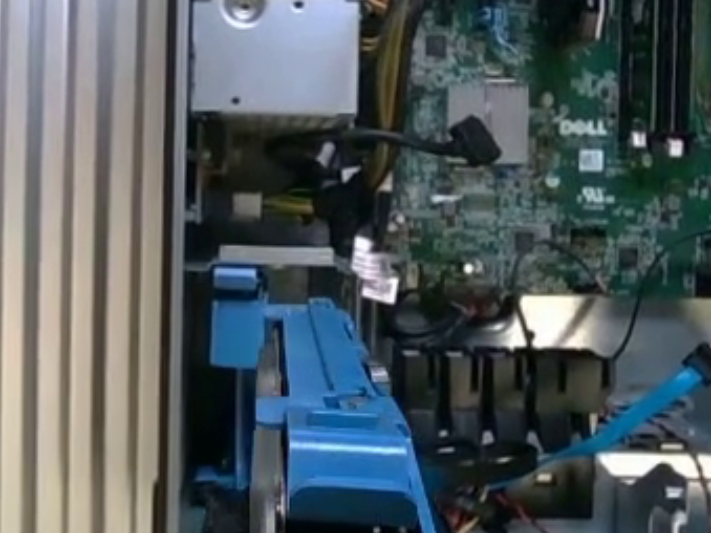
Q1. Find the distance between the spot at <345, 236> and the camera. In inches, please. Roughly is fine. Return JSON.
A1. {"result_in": 17}

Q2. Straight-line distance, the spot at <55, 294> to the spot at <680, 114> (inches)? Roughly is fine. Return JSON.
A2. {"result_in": 14}

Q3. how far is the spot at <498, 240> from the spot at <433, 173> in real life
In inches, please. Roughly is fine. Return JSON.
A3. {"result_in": 2}

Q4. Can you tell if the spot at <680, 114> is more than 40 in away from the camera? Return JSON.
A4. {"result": false}

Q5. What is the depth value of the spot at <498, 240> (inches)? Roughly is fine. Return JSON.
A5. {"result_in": 19}

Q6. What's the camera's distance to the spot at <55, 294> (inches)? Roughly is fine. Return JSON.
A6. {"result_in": 18}

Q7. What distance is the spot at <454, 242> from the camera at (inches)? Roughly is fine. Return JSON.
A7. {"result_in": 18}

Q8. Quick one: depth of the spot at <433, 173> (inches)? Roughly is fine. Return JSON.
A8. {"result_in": 18}

